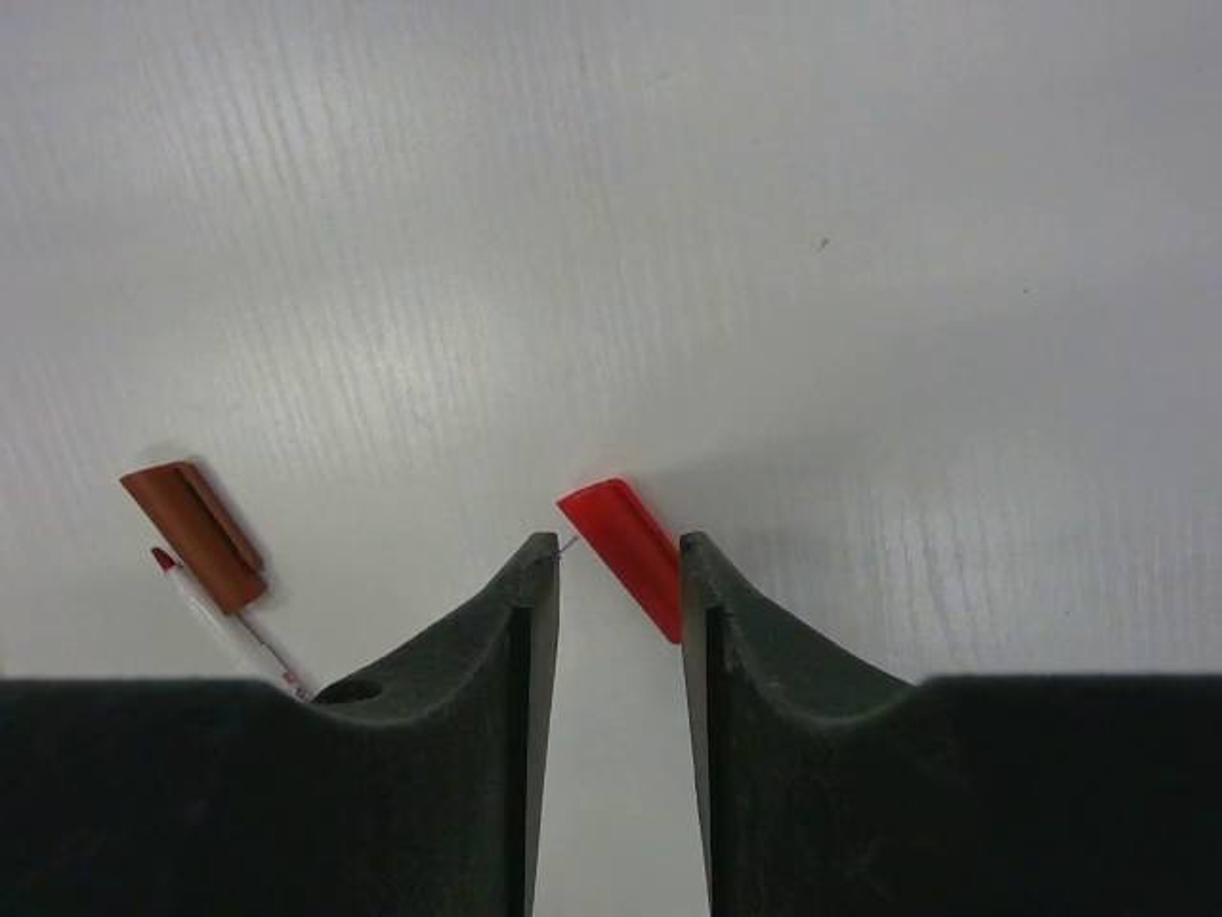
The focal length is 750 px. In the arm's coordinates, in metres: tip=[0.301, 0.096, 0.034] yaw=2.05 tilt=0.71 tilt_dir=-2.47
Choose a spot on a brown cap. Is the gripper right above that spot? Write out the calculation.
Brown cap: pixel (191, 535)
Where the gripper would land: (629, 527)
Offset right in the picture ≈ -0.106 m
Offset up in the picture ≈ -0.006 m
Picture right, in the arm's axes = (cos(yaw), sin(yaw)) = (cos(2.05), sin(2.05)) = (-0.461, 0.887)
Picture up, in the arm's axes = (-sin(yaw), cos(yaw)) = (-0.887, -0.461)
Move = offset right · picture right + offset up · picture up = -0.106 · (-0.461, 0.887) + (-0.006) · (-0.887, -0.461) = (0.054, -0.091) m
Target = tip + move = (0.301, 0.096) + (0.054, -0.091) = (0.355, 0.005) m
Length of the move = √(0.054² + (-0.091)²) = 0.106 m
Lined up (within 0.02 m)? 0.106 ≥ 0.02, so no
